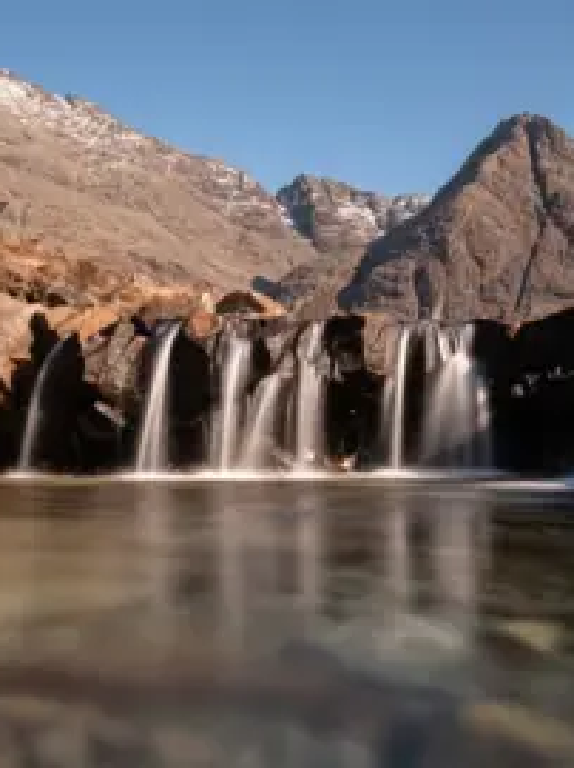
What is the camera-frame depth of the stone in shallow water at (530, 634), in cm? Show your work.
Edge pixels: (496, 628), (562, 640)
Real span across the view ≈ 37.4 cm
Apparent span = √((562 - 496)² + (640 - 628)²) = 67 px
Focal length ≈ 930 px
Distance = focal length · real span / apparent span = 930 · 37.4 / 67 = 519.1 cm
